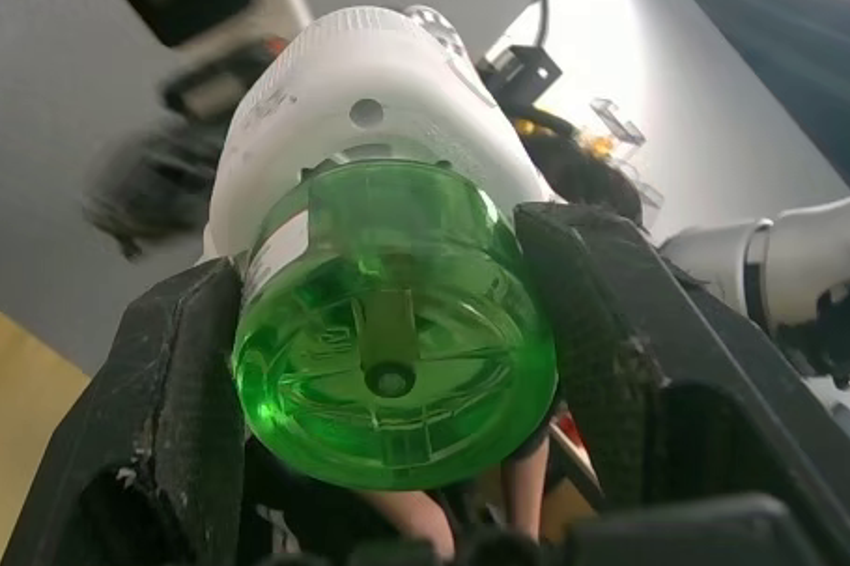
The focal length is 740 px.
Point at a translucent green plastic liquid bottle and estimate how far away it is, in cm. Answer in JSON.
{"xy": [393, 346], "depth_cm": 9.4}
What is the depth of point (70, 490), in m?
0.063
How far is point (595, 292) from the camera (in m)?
0.078
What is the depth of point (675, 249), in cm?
34.8
